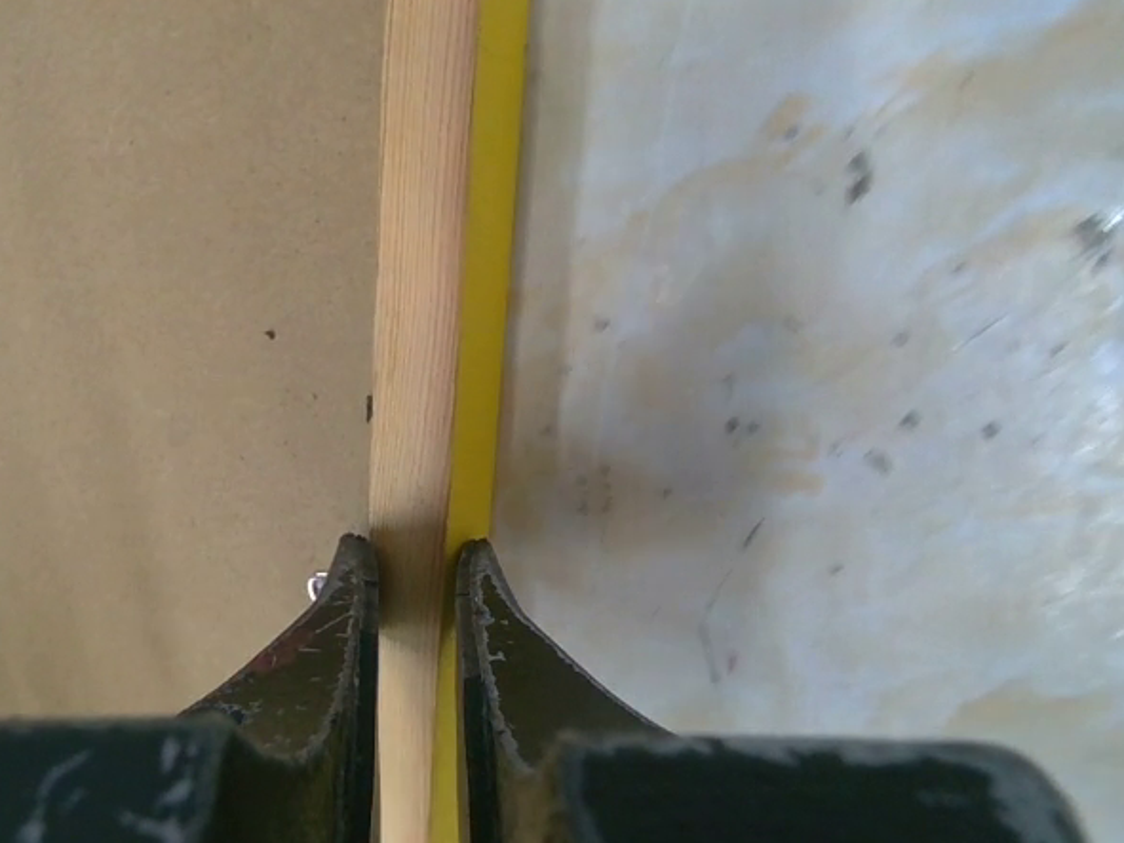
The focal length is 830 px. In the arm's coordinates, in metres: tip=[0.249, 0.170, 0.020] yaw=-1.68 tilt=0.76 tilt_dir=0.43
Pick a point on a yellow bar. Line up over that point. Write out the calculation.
Yellow bar: pixel (499, 210)
Going straight down, the gripper lands at: (452, 542)
Error right in the image: about 0.010 m
Error up in the image: about 0.061 m
Image right, in the arm's axes = (cos(yaw), sin(yaw)) = (cos(-1.68), sin(-1.68)) = (-0.109, -0.994)
Image up, in the arm's axes = (-sin(yaw), cos(yaw)) = (0.994, -0.109)
Move = error right * image right + error up * image up = 0.010 * (-0.109, -0.994) + 0.061 * (0.994, -0.109) = (0.060, -0.017) m
Goal = tip + move = (0.249, 0.170) + (0.060, -0.017) = (0.309, 0.153) m
Distance to move = sqrt(0.060^2 + (-0.017)^2) = 0.062 m
Lined up already (within 0.02 m)? 0.062 >= 0.02, so no
